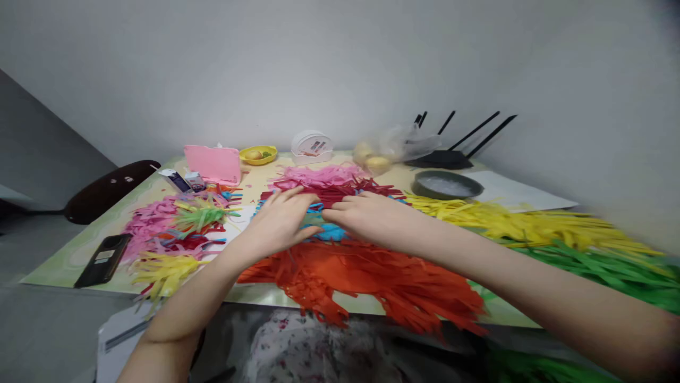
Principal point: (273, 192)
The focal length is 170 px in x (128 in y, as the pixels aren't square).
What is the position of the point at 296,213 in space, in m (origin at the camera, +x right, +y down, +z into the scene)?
(0.031, 0.037, 0.224)

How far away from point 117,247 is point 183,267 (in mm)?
255

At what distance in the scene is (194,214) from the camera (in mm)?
526

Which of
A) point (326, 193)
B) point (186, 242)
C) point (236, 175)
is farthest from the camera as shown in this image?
point (236, 175)

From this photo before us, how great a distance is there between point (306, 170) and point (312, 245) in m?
0.416

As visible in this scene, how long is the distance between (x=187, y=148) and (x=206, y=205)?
1.088 ft

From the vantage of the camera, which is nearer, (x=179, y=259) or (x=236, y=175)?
(x=179, y=259)

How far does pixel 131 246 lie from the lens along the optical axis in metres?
0.481

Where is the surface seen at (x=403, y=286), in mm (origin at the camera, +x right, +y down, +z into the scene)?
(258, 246, 334)

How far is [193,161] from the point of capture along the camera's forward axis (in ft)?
2.319

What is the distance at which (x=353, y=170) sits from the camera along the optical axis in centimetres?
68.4

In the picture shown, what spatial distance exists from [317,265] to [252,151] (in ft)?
2.192

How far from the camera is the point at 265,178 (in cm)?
70.5

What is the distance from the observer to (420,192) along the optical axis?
54.4 cm

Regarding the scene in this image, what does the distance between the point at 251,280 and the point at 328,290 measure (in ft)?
0.540

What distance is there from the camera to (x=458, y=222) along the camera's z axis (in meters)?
0.444

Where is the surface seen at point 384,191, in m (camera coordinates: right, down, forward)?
(0.377, -0.006, 0.574)

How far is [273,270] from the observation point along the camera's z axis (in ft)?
1.246

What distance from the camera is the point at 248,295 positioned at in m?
0.368

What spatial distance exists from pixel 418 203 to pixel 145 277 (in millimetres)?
790

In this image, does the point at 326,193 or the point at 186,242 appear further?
the point at 326,193

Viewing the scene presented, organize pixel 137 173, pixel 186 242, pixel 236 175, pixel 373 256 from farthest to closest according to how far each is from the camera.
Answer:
1. pixel 137 173
2. pixel 236 175
3. pixel 186 242
4. pixel 373 256
